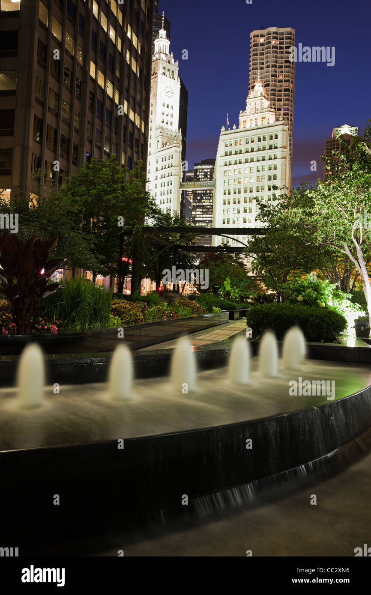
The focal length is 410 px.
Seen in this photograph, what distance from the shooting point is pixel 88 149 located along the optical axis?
44.5 metres

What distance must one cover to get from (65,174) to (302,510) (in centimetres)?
3971

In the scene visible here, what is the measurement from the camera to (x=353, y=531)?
3.74 meters

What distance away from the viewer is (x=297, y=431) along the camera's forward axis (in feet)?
16.3

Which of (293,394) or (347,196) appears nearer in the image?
(293,394)

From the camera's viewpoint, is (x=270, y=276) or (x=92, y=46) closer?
(x=270, y=276)

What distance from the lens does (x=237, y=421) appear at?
4.65 meters

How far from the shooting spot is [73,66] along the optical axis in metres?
40.8

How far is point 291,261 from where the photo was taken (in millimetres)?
21375

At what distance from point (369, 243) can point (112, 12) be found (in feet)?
159

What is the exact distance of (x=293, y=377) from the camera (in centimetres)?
799

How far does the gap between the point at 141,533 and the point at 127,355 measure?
3976 millimetres

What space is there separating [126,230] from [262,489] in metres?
21.1

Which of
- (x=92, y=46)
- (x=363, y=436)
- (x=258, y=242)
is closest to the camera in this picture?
(x=363, y=436)

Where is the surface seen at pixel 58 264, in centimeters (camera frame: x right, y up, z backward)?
(-271, 71, -863)

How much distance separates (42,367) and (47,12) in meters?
40.7

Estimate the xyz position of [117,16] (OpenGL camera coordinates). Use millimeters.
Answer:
(-8721, 36067, -52156)

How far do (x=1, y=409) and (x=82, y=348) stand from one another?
12.0 ft

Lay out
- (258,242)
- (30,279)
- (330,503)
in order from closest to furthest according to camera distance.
(330,503)
(30,279)
(258,242)

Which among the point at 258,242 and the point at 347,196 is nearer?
the point at 347,196

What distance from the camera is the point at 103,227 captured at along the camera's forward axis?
2591cm

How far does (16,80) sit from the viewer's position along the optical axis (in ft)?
110

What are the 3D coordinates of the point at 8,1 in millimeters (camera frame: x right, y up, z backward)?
(-14682, 24552, -33656)
